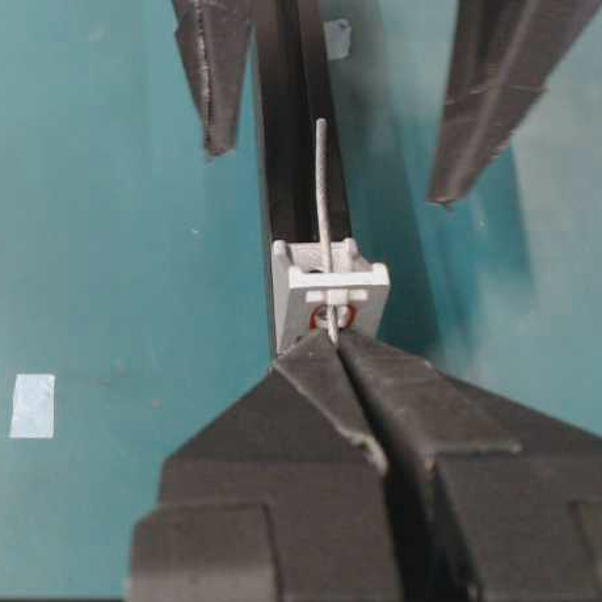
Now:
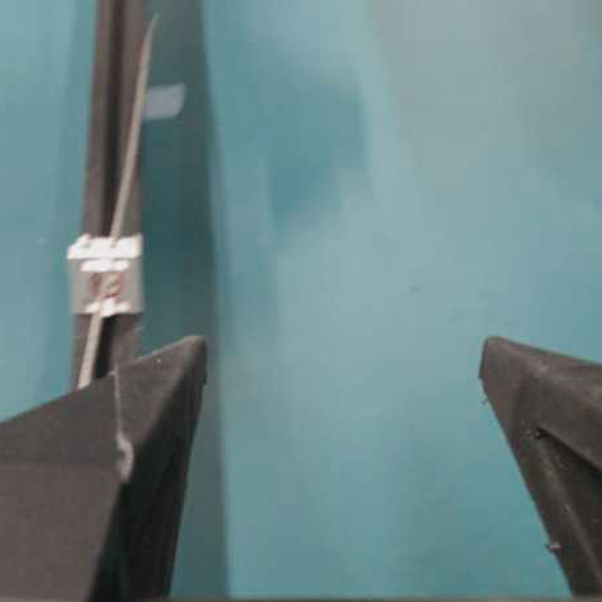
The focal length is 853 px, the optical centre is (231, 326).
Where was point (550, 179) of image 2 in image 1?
out of view
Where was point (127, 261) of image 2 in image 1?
[366, 290]
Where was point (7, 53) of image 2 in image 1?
out of view
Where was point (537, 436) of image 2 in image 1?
on the gripper
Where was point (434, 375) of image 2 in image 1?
out of view
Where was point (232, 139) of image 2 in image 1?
[419, 87]
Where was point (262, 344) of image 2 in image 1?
[495, 368]
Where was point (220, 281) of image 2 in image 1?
[428, 281]
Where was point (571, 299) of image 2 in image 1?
out of view
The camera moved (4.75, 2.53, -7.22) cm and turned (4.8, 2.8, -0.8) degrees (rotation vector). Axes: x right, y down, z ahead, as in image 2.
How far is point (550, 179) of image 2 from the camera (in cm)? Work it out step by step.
Same point in image 1: out of view, so can't triangulate
Estimated depth ≈ 35.8 cm
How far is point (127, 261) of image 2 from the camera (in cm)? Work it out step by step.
Same point in image 1: (366, 290)
Lens distortion: small
Corrected for the turn = (366, 290) rotated by (-4.8, -2.8, 0.8) degrees = (324, 363)
Shift in x = 324 - 127 = 197 px
Pixels from centre = 324 - 231 = 93 px
Depth = (focal length * move right - pixels from centre * move ahead) / shift = (853 * 4.75 - 93 * (-7.22)) / 197 = (4051.75 - (-671.46)) / 197 = 4723.21 / 197 = 24.0 cm
